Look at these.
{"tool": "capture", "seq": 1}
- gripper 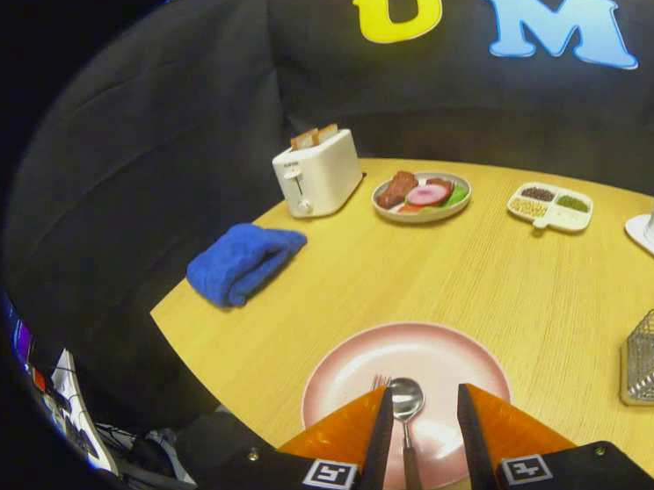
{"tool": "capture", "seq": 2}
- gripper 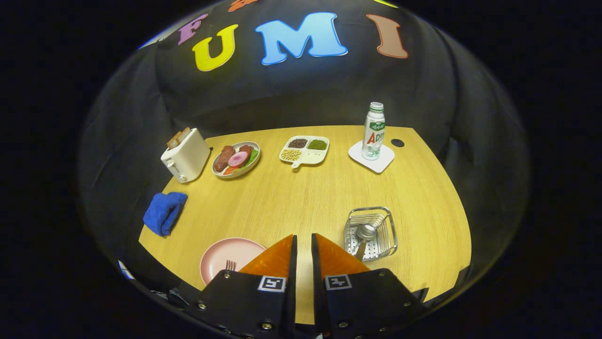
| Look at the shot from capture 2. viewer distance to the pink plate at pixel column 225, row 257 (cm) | 25 |
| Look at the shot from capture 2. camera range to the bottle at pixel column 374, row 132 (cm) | 36 |
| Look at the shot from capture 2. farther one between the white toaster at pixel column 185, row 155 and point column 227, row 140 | point column 227, row 140 |
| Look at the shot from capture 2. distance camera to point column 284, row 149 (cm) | 53 |
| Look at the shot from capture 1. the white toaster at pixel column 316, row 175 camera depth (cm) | 53 |
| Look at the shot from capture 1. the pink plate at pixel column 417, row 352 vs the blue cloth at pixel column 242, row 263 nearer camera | pink plate |
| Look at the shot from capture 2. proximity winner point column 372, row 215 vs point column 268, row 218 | point column 372, row 215 |
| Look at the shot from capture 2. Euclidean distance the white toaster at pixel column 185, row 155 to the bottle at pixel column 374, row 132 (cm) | 60 |
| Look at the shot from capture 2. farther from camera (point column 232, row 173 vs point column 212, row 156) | point column 212, row 156 |
